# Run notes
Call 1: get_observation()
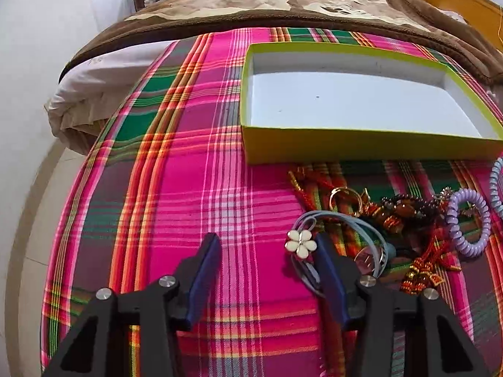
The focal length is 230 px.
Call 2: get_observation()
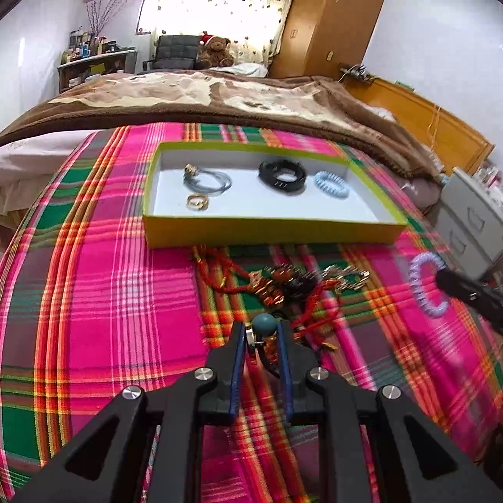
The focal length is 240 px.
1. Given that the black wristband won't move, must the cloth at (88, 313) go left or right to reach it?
Right
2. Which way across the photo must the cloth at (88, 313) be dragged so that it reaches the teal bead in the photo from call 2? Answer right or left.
Right
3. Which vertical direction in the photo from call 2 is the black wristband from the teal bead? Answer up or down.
Up
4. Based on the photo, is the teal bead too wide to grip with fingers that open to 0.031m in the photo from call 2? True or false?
False
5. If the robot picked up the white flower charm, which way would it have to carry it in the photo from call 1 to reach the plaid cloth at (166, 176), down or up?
Up
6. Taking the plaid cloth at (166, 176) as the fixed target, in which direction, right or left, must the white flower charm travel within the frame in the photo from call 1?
Left
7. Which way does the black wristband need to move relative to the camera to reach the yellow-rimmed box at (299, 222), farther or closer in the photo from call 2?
Closer
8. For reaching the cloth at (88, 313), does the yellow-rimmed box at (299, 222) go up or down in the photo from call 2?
Down
